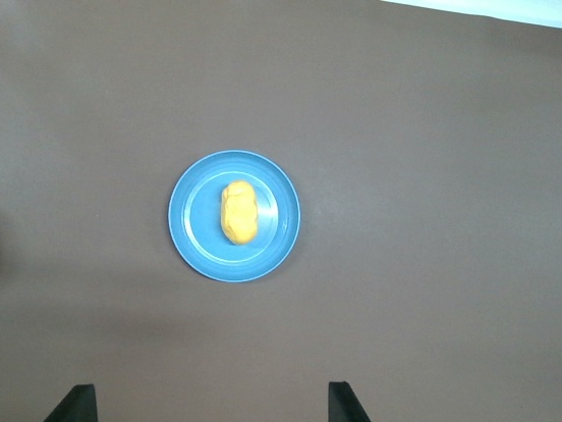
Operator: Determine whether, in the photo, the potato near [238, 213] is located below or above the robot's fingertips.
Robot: above
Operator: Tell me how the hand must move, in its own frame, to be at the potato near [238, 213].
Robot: 0.015 m right, 0.059 m up and 0.408 m forward
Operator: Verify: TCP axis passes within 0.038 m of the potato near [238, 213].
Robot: no
